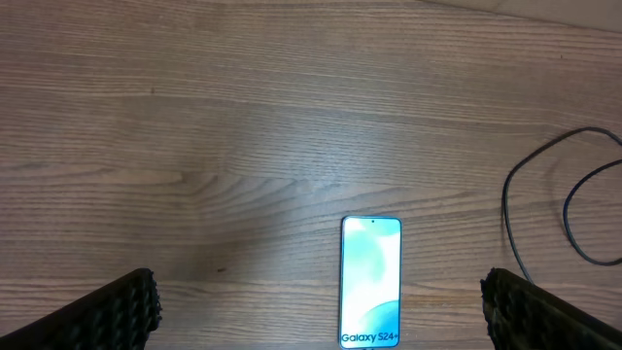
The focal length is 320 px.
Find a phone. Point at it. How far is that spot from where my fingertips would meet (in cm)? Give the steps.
Where the fingertips would meet: pixel (308, 287), depth ~ 9.5 cm
Phone: pixel (370, 232), depth ~ 38.3 cm
Forward = object depth - fingertip depth = 38.3 - 9.5 = 28.8 cm
Right of the fingertips ~ 7.2 cm
Down from the fingertips ~ 3.6 cm
Distance = sqrt(forward**2 + right**2 + down**2) = sqrt(28.8**2 + 7.2**2 + 3.6**2) = 29.9 cm
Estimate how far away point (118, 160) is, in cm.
35.1
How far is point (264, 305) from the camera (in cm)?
36.7
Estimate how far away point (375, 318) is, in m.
0.378
